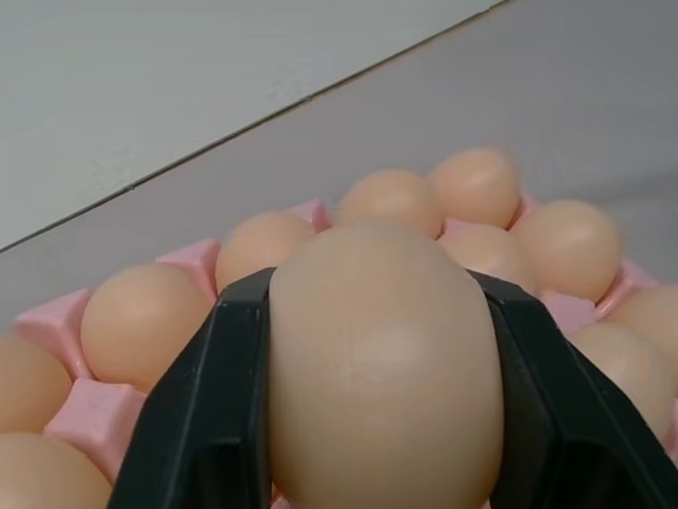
does point 352,108 sit closer to the lens than point 646,445 does
A. No
B. Yes
A. No
what is distance of the egg near 386,380 to the camera
A. 0.033 m
B. 0.268 m
C. 0.133 m
D. 0.066 m
D. 0.066 m
distance the egg near 386,380 and point 212,147
A. 0.477 m
B. 0.903 m
C. 0.252 m
C. 0.252 m
How far are point 527,502 and point 501,438 from each other, in m?
0.008 m
